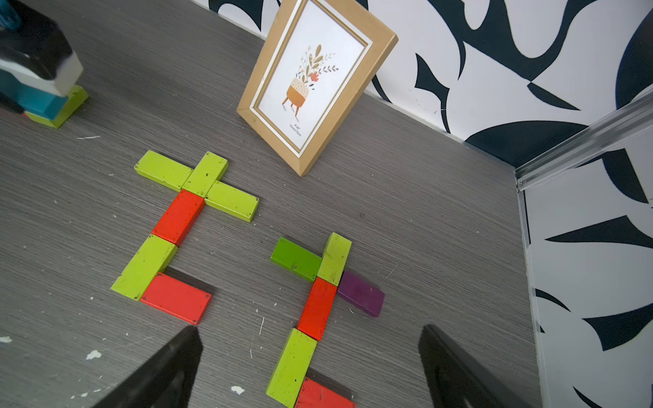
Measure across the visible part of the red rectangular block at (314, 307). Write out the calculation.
Physical size ≈ 2.9 cm
Endpoints: (305, 304), (329, 313)
Size in pixels = sqrt((329 - 305)^2 + (313 - 304)^2) = 26 px
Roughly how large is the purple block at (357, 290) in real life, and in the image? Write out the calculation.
Physical size ≈ 5.9 cm
Endpoints: (340, 280), (382, 306)
Size in pixels = sqrt((382 - 340)^2 + (306 - 280)^2) = 49 px
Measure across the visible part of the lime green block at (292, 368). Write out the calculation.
Physical size ≈ 3.1 cm
Endpoints: (277, 362), (305, 373)
Size in pixels = sqrt((305 - 277)^2 + (373 - 362)^2) = 30 px
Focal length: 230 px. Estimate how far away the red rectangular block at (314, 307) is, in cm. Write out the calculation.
Distance from the camera = focal length * physical size / size in pixels = 230 * 2.9 / 26 = 25.7 cm
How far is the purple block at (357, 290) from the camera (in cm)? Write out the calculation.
Distance from the camera = focal length * physical size / size in pixels = 230 * 5.9 / 49 = 27.7 cm
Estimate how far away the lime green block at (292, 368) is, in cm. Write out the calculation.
Distance from the camera = focal length * physical size / size in pixels = 230 * 3.1 / 30 = 23.8 cm
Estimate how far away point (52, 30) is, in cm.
15.4
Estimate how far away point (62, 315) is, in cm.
22.2
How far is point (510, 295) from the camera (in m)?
0.346
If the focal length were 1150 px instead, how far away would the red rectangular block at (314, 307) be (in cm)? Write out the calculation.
Distance from the camera = focal length * physical size / size in pixels = 1150 * 2.9 / 26 = 128.3 cm
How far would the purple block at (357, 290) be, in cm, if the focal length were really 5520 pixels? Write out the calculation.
Distance from the camera = focal length * physical size / size in pixels = 5520 * 5.9 / 49 = 664.7 cm
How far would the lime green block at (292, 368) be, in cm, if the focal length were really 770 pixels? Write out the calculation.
Distance from the camera = focal length * physical size / size in pixels = 770 * 3.1 / 30 = 79.6 cm
